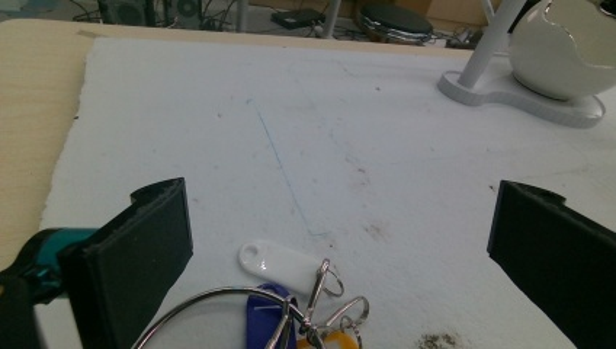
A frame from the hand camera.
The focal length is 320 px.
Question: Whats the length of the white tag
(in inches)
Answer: 1.8 inches.

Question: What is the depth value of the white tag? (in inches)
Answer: 6.8 inches.

